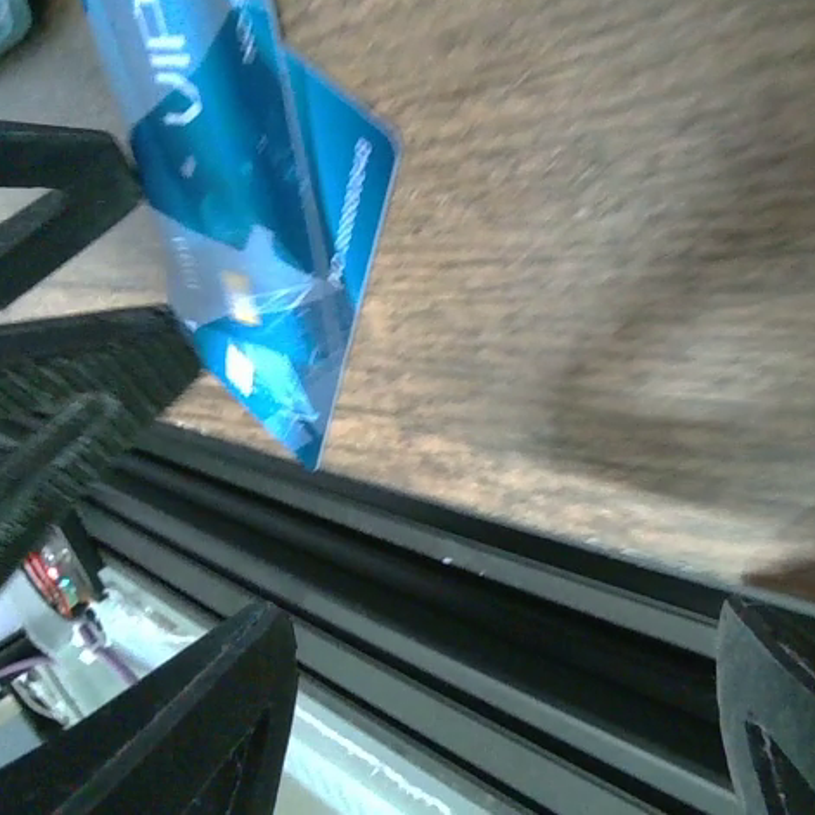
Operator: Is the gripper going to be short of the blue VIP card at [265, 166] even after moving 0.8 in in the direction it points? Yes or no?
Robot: yes
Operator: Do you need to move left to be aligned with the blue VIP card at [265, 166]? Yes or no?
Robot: yes
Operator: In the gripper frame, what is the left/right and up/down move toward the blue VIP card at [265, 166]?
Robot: left: 1.6 in, up: 2.3 in
